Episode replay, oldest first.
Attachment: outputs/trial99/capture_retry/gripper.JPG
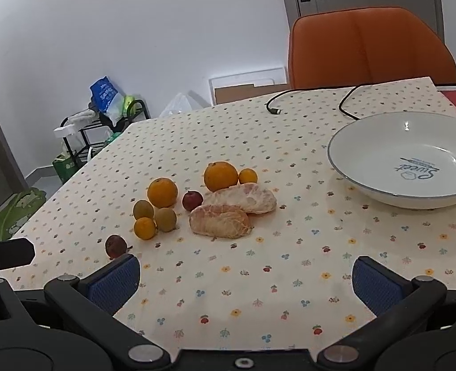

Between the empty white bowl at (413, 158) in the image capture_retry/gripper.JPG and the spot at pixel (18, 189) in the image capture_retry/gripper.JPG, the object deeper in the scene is the spot at pixel (18, 189) in the image capture_retry/gripper.JPG.
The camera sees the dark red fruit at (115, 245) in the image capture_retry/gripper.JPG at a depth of 350 mm.
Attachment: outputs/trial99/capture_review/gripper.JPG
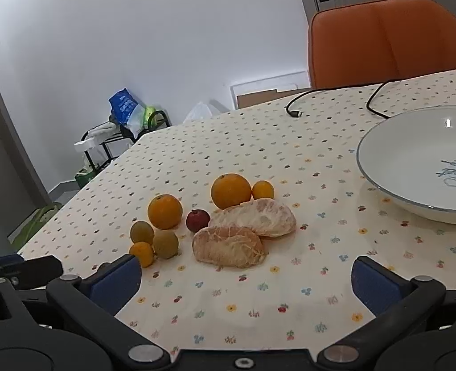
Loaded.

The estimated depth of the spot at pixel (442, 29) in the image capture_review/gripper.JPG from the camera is 629 mm.
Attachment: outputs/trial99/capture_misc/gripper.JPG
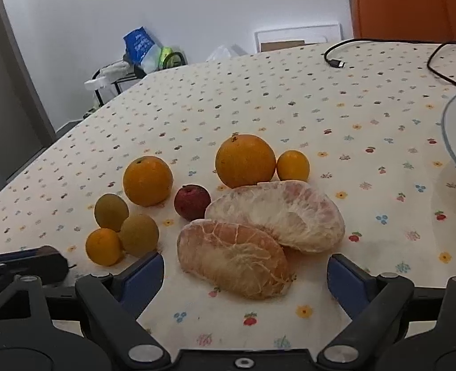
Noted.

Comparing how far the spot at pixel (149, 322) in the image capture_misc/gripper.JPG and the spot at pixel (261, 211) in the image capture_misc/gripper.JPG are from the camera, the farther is the spot at pixel (261, 211) in the image capture_misc/gripper.JPG.
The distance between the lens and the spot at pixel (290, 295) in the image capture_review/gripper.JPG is 234 mm.
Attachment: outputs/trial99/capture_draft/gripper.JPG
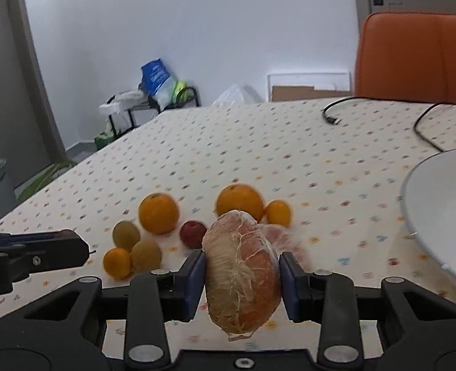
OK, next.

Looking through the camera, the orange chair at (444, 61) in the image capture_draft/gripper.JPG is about 585 mm away.
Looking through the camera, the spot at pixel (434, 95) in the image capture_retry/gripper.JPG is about 535 mm away.
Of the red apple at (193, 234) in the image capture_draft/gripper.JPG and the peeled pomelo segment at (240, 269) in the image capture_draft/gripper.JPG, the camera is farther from the red apple.
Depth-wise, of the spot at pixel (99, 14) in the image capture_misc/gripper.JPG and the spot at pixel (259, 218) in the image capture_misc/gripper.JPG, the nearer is the spot at pixel (259, 218) in the image capture_misc/gripper.JPG.
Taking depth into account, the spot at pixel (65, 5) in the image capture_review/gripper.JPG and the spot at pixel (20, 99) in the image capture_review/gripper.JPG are 1009 mm apart.
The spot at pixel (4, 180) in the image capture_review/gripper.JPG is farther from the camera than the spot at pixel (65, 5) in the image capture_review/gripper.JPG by 460 mm.
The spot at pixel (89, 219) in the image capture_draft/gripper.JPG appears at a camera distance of 357 mm.
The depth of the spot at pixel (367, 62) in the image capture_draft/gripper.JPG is 558 mm.
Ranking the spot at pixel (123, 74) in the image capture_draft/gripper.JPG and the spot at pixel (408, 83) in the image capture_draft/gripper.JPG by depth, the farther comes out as the spot at pixel (123, 74) in the image capture_draft/gripper.JPG.
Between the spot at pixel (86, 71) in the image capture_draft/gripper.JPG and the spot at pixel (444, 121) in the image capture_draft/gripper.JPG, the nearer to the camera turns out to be the spot at pixel (444, 121) in the image capture_draft/gripper.JPG.
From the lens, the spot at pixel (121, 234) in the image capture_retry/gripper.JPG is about 401 mm away.
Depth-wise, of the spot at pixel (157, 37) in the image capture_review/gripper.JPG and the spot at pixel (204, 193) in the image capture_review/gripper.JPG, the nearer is the spot at pixel (204, 193) in the image capture_review/gripper.JPG.
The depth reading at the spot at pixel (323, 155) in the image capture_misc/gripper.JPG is 250 mm.
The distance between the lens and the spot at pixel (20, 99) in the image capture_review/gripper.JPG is 2461 mm.
